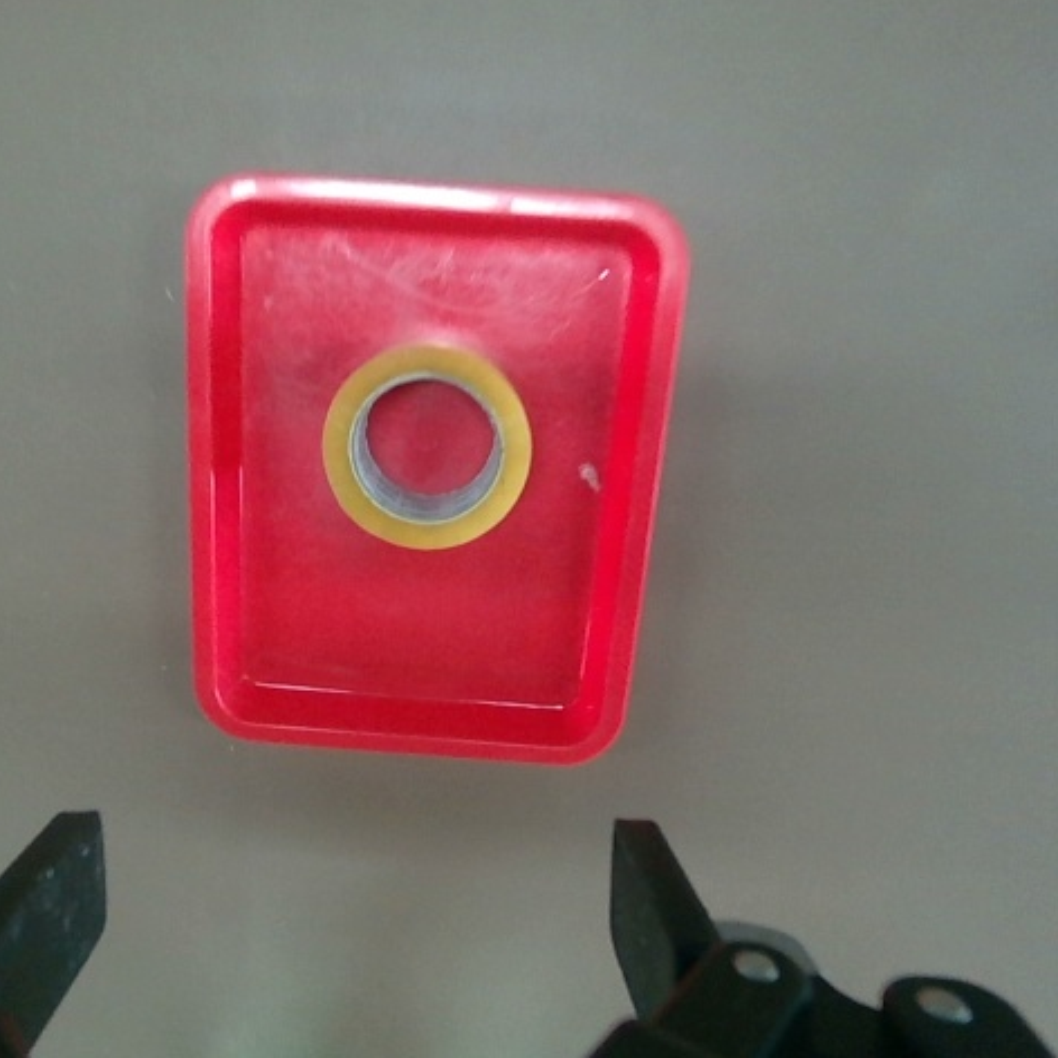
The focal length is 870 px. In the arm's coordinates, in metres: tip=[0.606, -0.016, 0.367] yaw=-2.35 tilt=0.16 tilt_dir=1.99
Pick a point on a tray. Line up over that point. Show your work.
Tray: pixel (608, 633)
Spot straight below the gripper: (433, 463)
Offset right in the picture ~ 0.105 m
Offset up in the picture ~ -0.100 m
Picture right, in the arm's axes = (cos(yaw), sin(yaw)) = (cos(-2.35), sin(-2.35)) = (-0.703, -0.711)
Picture up, in the arm's axes = (-sin(yaw), cos(yaw)) = (0.711, -0.703)
Move = offset right * picture right + offset up * picture up = 0.105 * (-0.703, -0.711) + (-0.100) * (0.711, -0.703) = (-0.145, -0.004) m
New position = tip + move = (0.606, -0.016) + (-0.145, -0.004) = (0.461, -0.020) m
Length of the move = sqrt((-0.145)**2 + (-0.004)**2) = 0.145 m
Lined up before moving (within 0.02 m)? 0.145 >= 0.02, so no
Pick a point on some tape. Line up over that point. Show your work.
Tape: pixel (427, 447)
Spot straight below the gripper: (433, 463)
Offset right in the picture ~ -0.004 m
Offset up in the picture ~ 0.010 m
Picture right, in the arm's axes = (cos(yaw), sin(yaw)) = (cos(-2.35), sin(-2.35)) = (-0.703, -0.711)
Picture up, in the arm's axes = (-sin(yaw), cos(yaw)) = (0.711, -0.703)
Move = offset right * picture right + offset up * picture up = -0.004 * (-0.703, -0.711) + 0.010 * (0.711, -0.703) = (0.010, -0.004) m
New position = tip + move = (0.606, -0.016) + (0.010, -0.004) = (0.616, -0.020) m
Length of the move = sqrt(0.010**2 + (-0.004)**2) = 0.011 m
Lined up before moving (within 0.02 m)? 0.011 < 0.02, so yes
